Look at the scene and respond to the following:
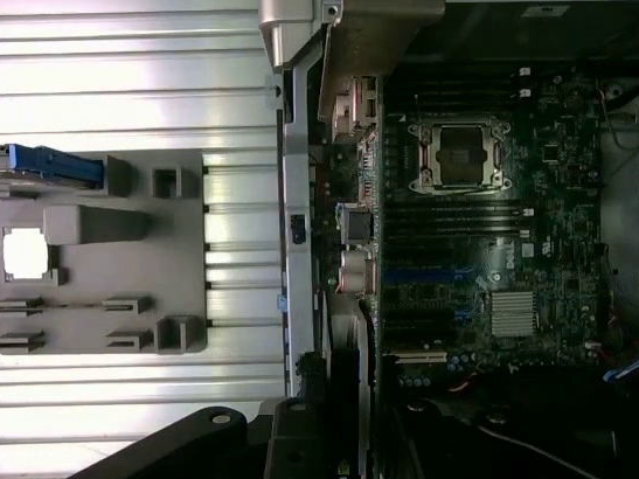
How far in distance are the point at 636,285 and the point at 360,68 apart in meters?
0.48

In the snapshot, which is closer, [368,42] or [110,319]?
[368,42]

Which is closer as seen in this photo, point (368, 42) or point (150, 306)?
point (368, 42)

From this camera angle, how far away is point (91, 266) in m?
0.47

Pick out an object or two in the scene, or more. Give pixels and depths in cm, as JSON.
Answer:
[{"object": "gpu", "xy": [354, 398], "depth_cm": 12.8}]

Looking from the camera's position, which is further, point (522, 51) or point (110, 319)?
point (110, 319)

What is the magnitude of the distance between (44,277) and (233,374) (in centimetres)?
21.3

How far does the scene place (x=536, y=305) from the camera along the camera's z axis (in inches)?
18.17

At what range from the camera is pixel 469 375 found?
42.3cm

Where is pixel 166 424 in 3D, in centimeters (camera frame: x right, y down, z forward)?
(-16.2, 19.6, 48.5)

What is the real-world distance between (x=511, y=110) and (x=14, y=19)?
51.5cm

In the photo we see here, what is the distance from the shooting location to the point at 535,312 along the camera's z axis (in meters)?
0.46

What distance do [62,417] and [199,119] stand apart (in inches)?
13.66

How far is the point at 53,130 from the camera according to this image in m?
0.48

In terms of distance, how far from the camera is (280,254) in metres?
0.47

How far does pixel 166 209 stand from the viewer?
0.47m

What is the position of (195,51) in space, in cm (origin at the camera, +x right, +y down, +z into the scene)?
(-12.7, -19.2, 47.0)

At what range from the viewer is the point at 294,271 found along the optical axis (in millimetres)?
310
